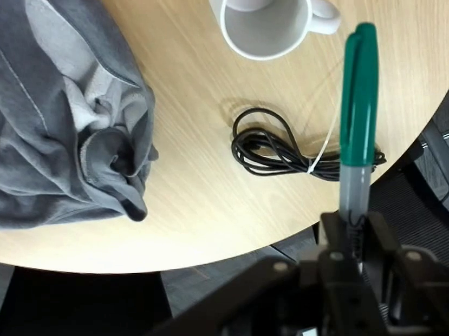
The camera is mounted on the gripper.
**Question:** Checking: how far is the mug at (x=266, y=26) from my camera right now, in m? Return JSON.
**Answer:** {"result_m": 0.43}

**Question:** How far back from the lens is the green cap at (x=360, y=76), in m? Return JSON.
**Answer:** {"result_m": 0.14}

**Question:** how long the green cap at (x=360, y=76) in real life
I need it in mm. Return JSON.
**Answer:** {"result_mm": 52}

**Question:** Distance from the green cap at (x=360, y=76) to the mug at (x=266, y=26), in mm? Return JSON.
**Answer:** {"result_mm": 318}

